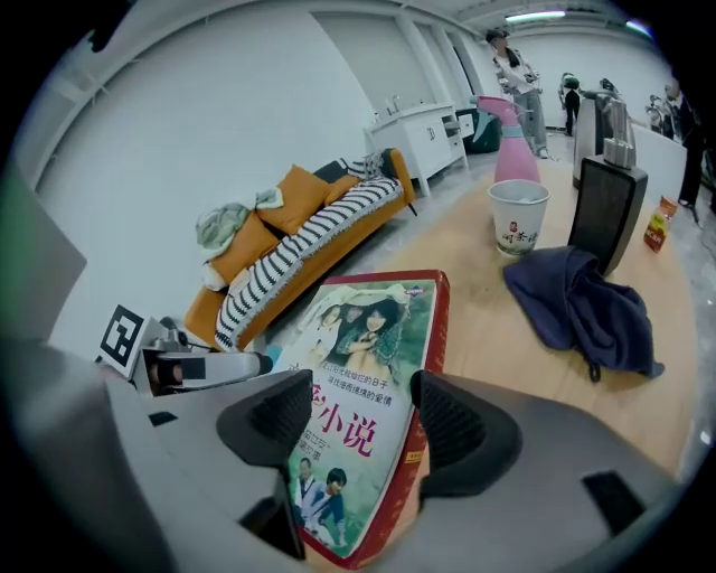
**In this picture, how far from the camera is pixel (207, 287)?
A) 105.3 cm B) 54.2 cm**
A

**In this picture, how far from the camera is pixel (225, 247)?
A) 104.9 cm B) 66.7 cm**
A

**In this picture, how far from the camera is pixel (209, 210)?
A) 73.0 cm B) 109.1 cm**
B

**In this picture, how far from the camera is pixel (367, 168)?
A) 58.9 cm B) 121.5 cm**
B

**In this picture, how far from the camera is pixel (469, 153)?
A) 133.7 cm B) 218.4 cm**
B

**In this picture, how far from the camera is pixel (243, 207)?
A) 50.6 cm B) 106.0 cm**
B

